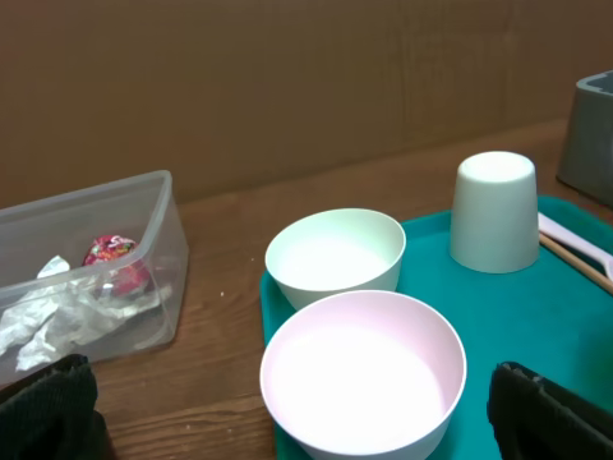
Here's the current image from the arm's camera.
Question: Left or right of the claw is the bowl at (x=364, y=358)?
Answer: right

Question: Advance the TCP 30 cm along its approach direction: would it remain short of the bowl at (x=364, y=358)? Yes or no?
Answer: No.

